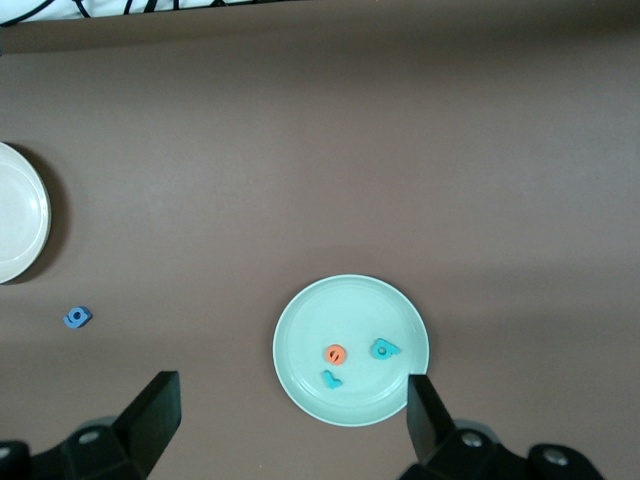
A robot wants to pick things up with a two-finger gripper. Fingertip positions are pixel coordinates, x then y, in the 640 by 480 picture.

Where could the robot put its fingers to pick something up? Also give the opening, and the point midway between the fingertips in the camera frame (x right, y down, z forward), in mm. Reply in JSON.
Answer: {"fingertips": [[363, 345], [432, 346]], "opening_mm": 90, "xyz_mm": [99, 137, 507]}

